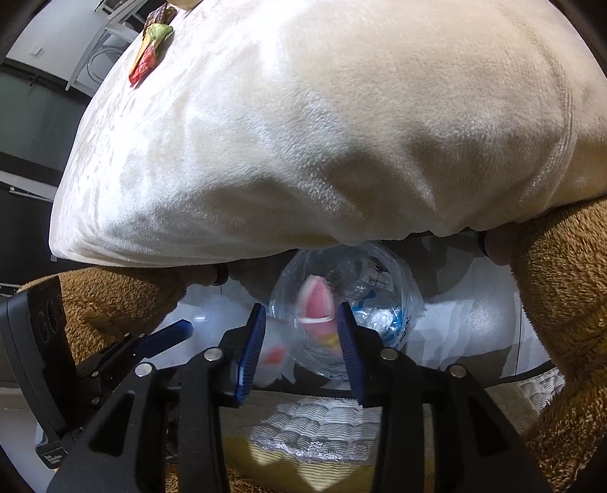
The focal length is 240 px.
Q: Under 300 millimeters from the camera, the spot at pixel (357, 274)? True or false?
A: False.
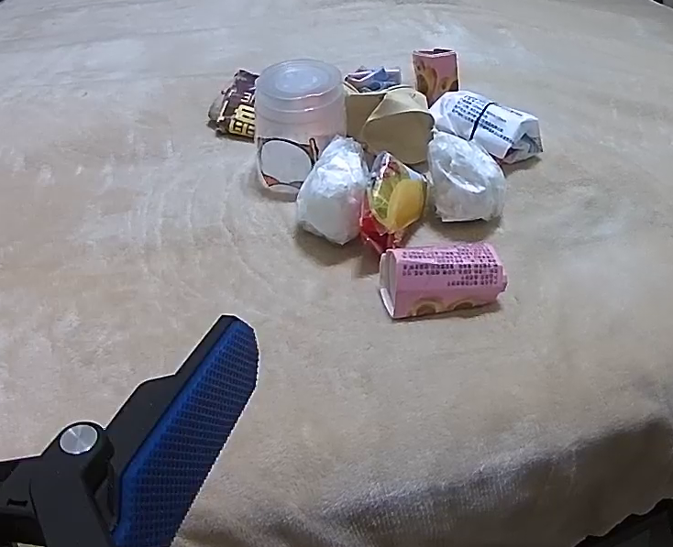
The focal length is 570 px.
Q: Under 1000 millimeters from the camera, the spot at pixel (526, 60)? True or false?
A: True.
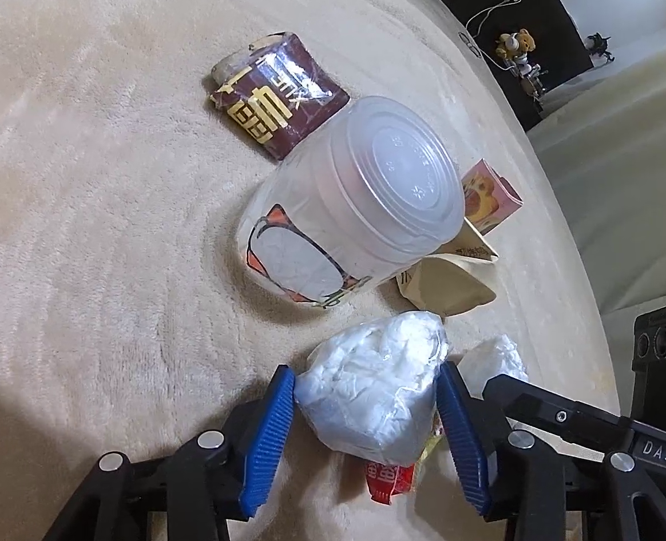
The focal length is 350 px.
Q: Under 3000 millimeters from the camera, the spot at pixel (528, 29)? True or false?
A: True.
